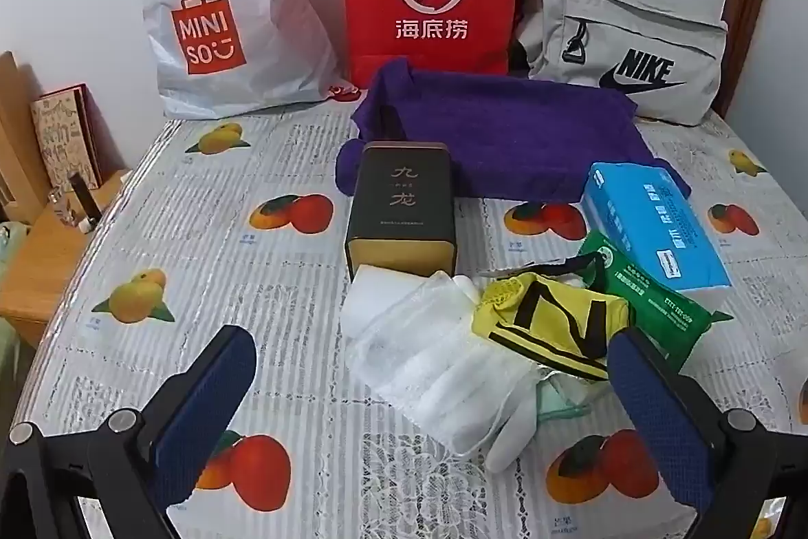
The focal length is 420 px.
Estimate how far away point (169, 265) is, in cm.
33.5
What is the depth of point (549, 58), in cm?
55.5
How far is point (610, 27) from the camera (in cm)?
51.4
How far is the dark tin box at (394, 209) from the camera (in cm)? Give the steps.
Actual span ≈ 7.9 cm
Opposite edges: (350, 212), (454, 205)
Span in the image = sqrt((454 - 350)^2 + (212 - 205)^2) = 104 px
Distance = focal length * actual span / span in the image = 420 * 7.9 / 104 = 31.9 cm
